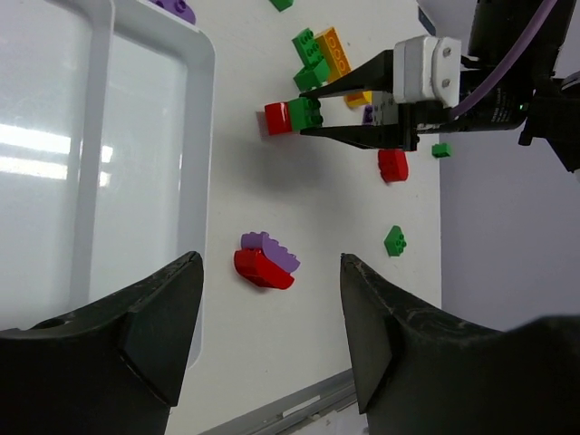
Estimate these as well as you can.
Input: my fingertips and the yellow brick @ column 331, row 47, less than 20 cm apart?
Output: nope
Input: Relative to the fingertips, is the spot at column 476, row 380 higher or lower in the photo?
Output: lower
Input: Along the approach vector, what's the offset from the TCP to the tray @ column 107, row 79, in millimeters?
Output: 142
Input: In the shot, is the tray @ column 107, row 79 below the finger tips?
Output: nope
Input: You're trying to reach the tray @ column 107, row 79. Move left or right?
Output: left
